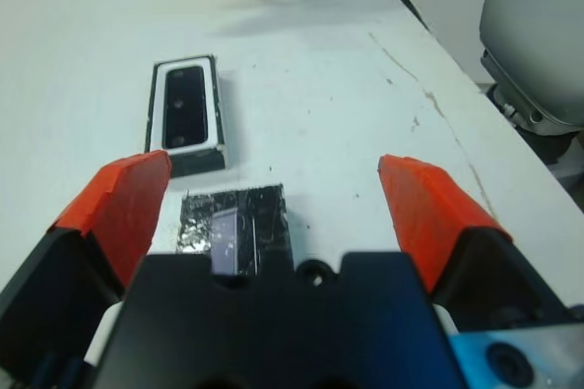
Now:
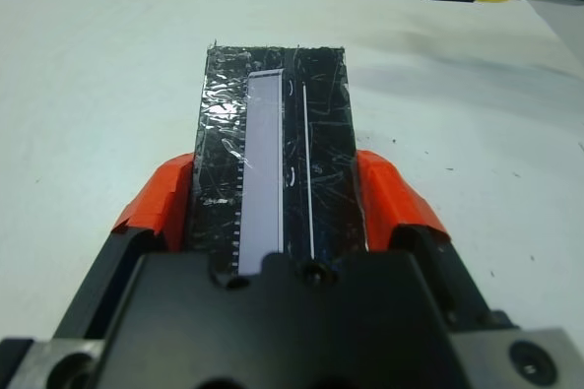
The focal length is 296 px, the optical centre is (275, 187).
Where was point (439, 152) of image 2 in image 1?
[279, 60]
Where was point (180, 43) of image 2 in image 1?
[102, 47]
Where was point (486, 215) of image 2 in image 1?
[305, 83]
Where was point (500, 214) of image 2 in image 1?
[313, 80]
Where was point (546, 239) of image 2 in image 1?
[338, 84]
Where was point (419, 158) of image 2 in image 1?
[267, 66]
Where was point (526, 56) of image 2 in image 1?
out of view
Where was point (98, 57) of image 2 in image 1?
[49, 72]
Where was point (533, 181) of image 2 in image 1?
[334, 58]
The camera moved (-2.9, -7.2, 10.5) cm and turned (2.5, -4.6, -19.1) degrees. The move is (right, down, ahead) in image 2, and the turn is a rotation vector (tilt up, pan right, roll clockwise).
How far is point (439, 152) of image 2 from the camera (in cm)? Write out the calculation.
In image 1: (279, 60)
Lens distortion: small
Corrected for the turn = (279, 60) rotated by (-2.5, 4.6, 19.1) degrees = (341, 86)
Shift in x = 341 - 439 = -98 px
Pixels from centre = 341 - 275 = 66 px
Depth = (focal length * move right - pixels from centre * move ahead) / shift = (296 * (-2.9) - 66 * 10.5) / (-98) = (-858.4 - 693) / (-98) = -1551.4 / (-98) = 15.8 cm
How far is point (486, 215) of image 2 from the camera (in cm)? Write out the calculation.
In image 1: (305, 83)
Lens distortion: small
Corrected for the turn = (305, 83) rotated by (-2.5, 4.6, 19.1) degrees = (359, 115)
Shift in x = 359 - 486 = -127 px
Pixels from centre = 359 - 275 = 84 px
Depth = (focal length * move right - pixels from centre * move ahead) / shift = (296 * (-2.9) - 84 * 10.5) / (-127) = (-858.4 - 882) / (-127) = -1740.4 / (-127) = 13.7 cm
